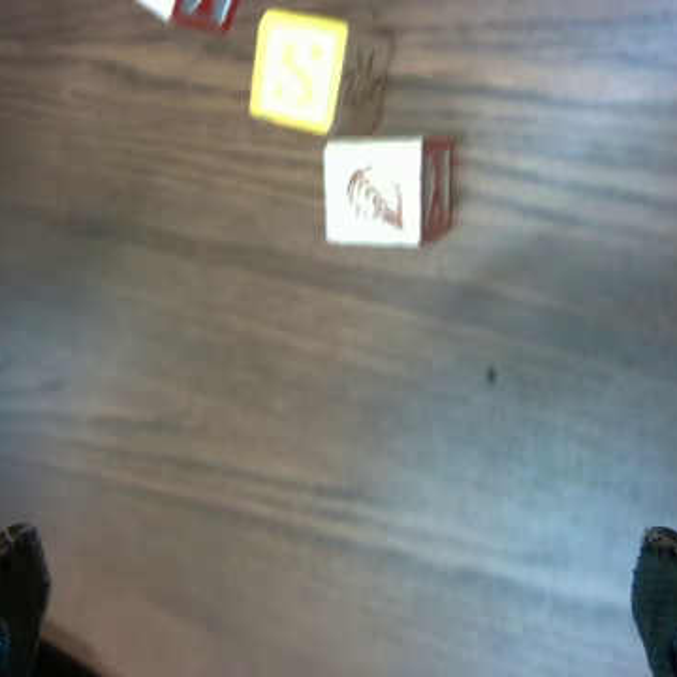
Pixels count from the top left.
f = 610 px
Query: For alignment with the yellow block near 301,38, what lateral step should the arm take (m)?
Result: Measured left/right from the fingertips, the yellow block near 301,38 sits 0.011 m to the left.
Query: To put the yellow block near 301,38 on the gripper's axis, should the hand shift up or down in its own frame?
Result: In the gripper's own frame, the vertical direction toward the yellow block near 301,38 is up.
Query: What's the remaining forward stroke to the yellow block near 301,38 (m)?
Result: Counting only the direction the gripper points, the yellow block near 301,38 is ahead of the jaw tips by 0.123 m.
